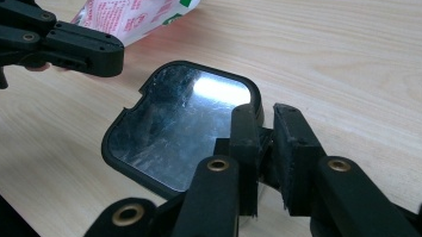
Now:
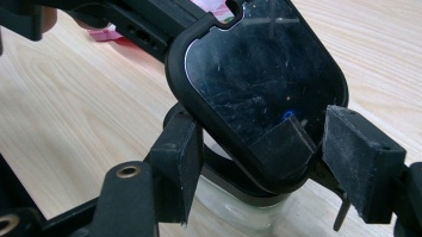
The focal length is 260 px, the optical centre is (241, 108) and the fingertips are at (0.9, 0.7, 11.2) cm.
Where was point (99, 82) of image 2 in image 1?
[73, 110]
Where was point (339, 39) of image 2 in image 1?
[292, 7]
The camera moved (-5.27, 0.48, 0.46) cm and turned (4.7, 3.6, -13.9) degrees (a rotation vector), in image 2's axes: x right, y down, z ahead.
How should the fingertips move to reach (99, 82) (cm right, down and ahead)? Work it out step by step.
Match in image 1: (73, 110)
Lens distortion: small
With the camera's turn undone = (73, 110) rotated by (-4.7, -3.6, 13.9) degrees = (52, 88)
Parallax in x = 52 - 99 = -47 px
Pixels from centre = 52 - 241 = -189 px
Depth = (focal length * move right - pixels from centre * move ahead) / parallax = (260 * (-5.27) - (-189) * 0.46) / (-47) = (-1370.2 - (-86.94)) / (-47) = -1283.26 / (-47) = 27.3 cm
Right of the camera = (x - centre x) * depth / focal length = (99 - 241) * 27.3 / 260 = -14.9 cm
Down from the camera = (y - centre y) * depth / focal length = (82 - 108) * 27.3 / 260 = -2.7 cm
From the fingertips = (right, down, depth) - fingertips = (-14.9, -2.7, 27.3) - (0.9, 0.7, 11.2) = (-15.8, -3.4, 16.1) cm
Between the fingers? no
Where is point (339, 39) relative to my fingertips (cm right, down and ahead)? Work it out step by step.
Match in image 1: (292, 7)
Lens distortion: small
With the camera's turn undone = (292, 7) rotated by (-4.7, -3.6, 13.9) degrees = (294, 44)
Parallax in x = 294 - 339 = -45 px
Pixels from centre = 294 - 241 = 53 px
Depth = (focal length * move right - pixels from centre * move ahead) / parallax = (260 * (-5.27) - 53 * 0.46) / (-45) = (-1370.2 - 24.38) / (-45) = -1394.58 / (-45) = 31.0 cm
Right of the camera = (x - centre x) * depth / focal length = (339 - 241) * 31.0 / 260 = 11.7 cm
Down from the camera = (y - centre y) * depth / focal length = (39 - 108) * 31.0 / 260 = -8.2 cm
From the fingertips = (right, down, depth) - fingertips = (11.7, -8.2, 31.0) - (0.9, 0.7, 11.2) = (10.8, -8.9, 19.8) cm
Between the fingers? no
